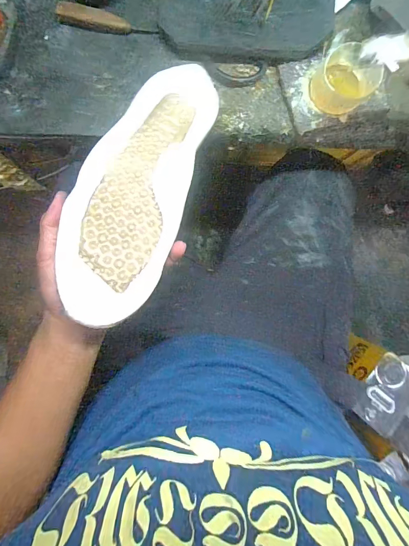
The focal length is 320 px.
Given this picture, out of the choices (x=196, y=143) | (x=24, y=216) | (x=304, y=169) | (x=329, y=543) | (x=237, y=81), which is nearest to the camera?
(x=329, y=543)

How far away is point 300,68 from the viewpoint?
1.247 feet

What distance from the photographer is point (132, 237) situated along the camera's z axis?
0.313 meters

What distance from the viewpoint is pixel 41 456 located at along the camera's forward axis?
0.334 metres

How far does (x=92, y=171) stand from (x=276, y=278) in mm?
296

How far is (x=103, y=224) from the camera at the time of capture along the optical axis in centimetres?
30.6

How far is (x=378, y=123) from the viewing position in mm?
400

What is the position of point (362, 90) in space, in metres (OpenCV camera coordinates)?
(0.199, -0.231, 0.374)

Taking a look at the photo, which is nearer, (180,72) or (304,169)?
(180,72)

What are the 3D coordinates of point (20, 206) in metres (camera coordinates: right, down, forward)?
(-0.340, -0.126, 0.558)

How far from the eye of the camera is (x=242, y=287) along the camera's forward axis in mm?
470

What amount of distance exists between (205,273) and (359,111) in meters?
0.288

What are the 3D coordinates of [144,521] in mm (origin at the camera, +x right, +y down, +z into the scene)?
(-36, 140, 219)

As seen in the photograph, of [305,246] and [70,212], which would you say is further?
[305,246]

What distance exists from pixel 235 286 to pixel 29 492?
0.305 metres

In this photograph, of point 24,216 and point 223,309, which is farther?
point 24,216

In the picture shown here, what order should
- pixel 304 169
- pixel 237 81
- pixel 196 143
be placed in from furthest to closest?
pixel 304 169 → pixel 237 81 → pixel 196 143

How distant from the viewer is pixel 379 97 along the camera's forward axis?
0.381m

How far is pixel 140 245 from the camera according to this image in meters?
0.314

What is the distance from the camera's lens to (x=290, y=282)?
18.85 inches

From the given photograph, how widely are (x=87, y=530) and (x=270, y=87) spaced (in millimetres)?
462

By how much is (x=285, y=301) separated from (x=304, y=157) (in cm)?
20.7

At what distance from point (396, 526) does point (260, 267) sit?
0.292m
